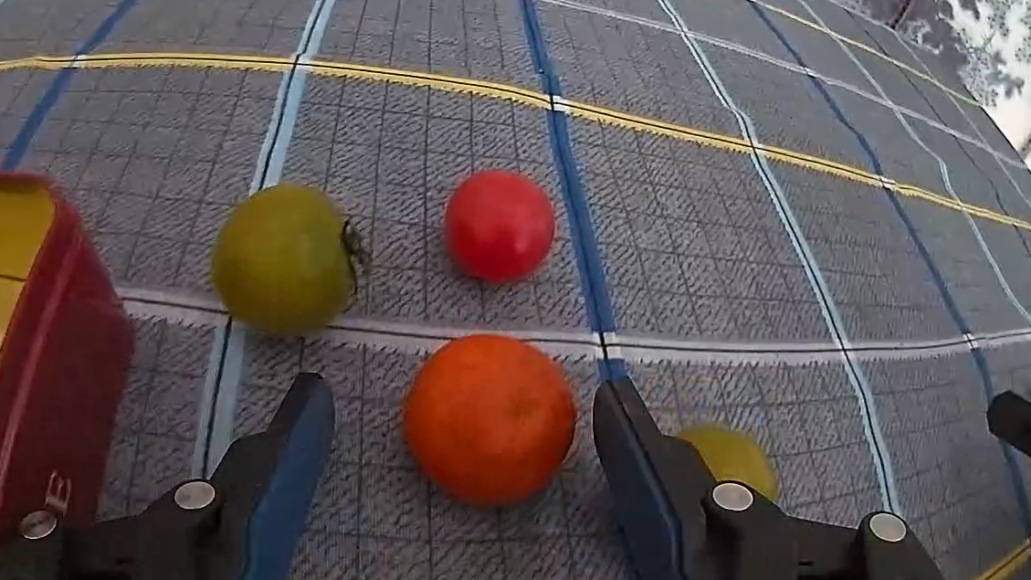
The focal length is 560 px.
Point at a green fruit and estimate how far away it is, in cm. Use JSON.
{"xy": [283, 260], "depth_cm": 11.9}
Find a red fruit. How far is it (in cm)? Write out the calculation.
Pixel: (501, 216)
Edges: (499, 170), (499, 281)
Apparent size = 281 - 170 = 111 px
Physical size ≈ 3.1 cm
Depth = focal length × physical size / apparent size = 560 × 3.1 / 111 = 15.6 cm
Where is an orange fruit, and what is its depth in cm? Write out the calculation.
Pixel: (491, 405)
Edges: (409, 393), (569, 446)
Apparent size = √((569 - 409)² + (446 - 393)²) = 169 px
Physical size ≈ 3.2 cm
Depth = focal length × physical size / apparent size = 560 × 3.2 / 169 = 10.6 cm
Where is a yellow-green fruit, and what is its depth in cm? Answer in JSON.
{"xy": [734, 458], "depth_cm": 10.4}
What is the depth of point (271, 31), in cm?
22.6
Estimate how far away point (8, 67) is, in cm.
18.6
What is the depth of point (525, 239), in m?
0.148
